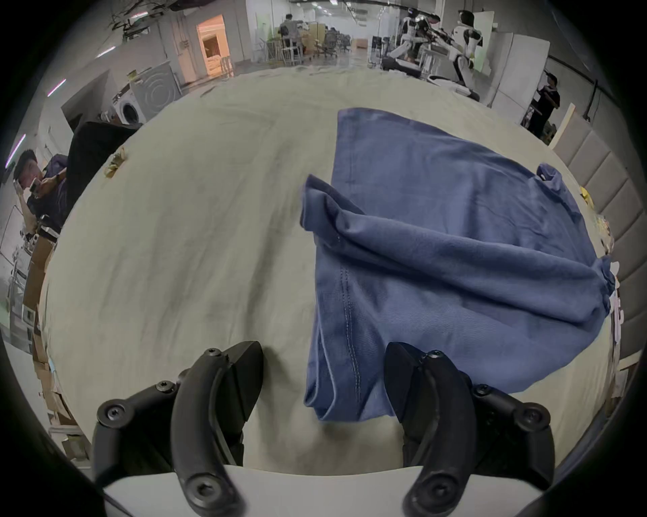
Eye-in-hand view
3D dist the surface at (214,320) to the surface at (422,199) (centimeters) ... 18.5
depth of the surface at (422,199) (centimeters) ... 14.7
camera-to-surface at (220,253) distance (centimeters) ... 12.8
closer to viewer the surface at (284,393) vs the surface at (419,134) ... surface at (284,393)
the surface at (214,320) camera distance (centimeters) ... 10.7
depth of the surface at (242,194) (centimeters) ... 15.3
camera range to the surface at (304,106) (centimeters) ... 23.9
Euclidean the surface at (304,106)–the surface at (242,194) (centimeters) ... 20.7
